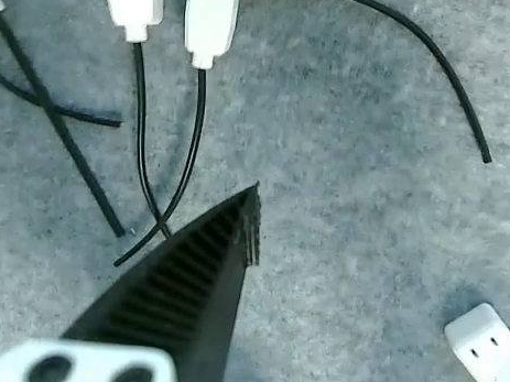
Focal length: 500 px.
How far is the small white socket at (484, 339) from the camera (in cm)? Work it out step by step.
True span ≈ 2.8 cm
Edges: (459, 359), (506, 324)
Span in pixels = √((506 - 459)² + (359 - 324)²) = 59 px
Depth = focal length × true span / span in pixels = 500 × 2.8 / 59 = 23.7 cm
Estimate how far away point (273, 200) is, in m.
0.236
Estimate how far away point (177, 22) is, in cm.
22.1
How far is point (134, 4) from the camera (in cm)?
20.4
